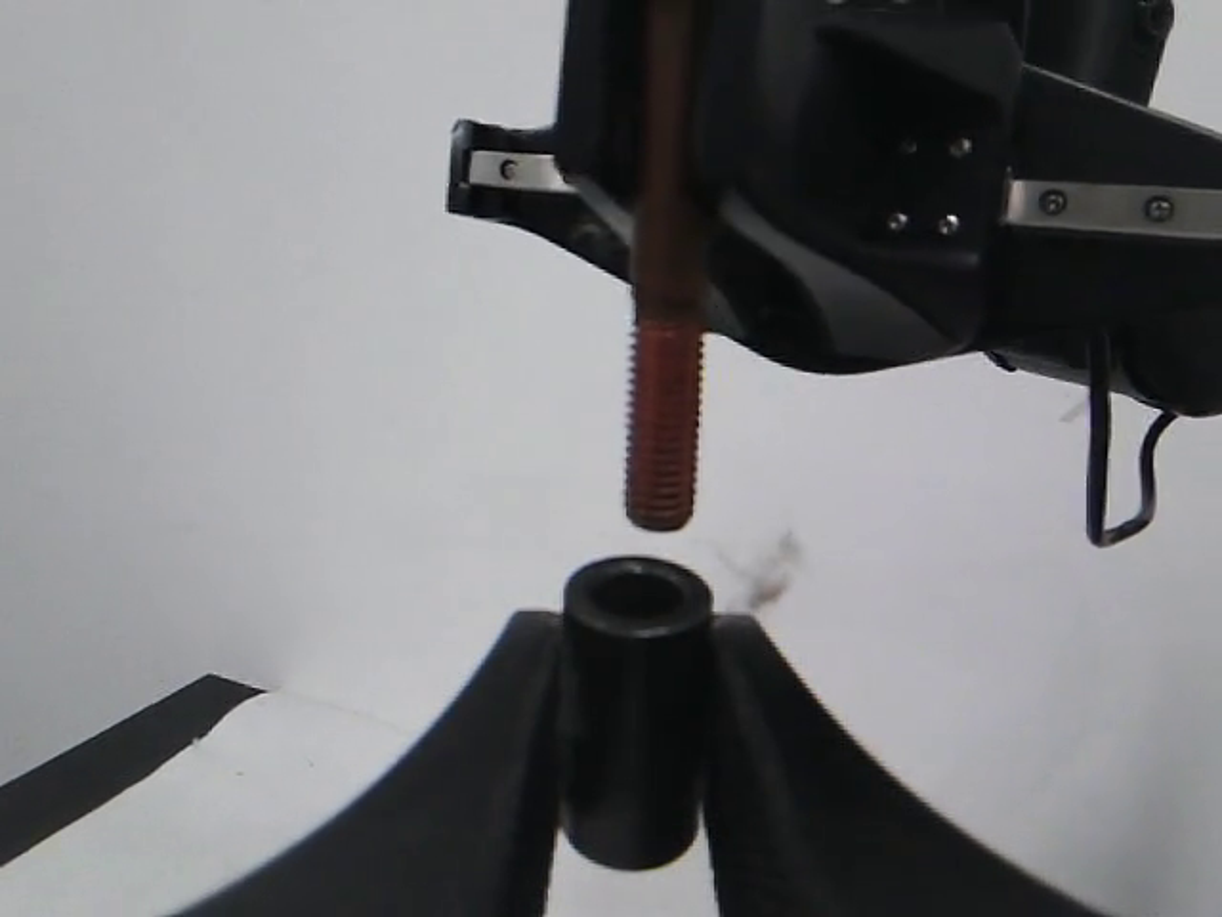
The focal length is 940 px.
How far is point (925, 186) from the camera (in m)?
0.149
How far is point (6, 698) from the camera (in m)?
0.950
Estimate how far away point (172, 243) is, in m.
0.802
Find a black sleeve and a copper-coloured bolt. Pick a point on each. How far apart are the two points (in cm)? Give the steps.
Black sleeve: pixel (634, 734), depth ≈ 10.3 cm
Copper-coloured bolt: pixel (667, 365), depth ≈ 11.0 cm
Offset in the image plane ≈ 4.1 cm
Depth offset = 11.0 - 10.3 = 0.7 cm
Total distance = √(offset in the image plane² + depth offset²) = √(4.1² + 0.7²) = 4.2 cm
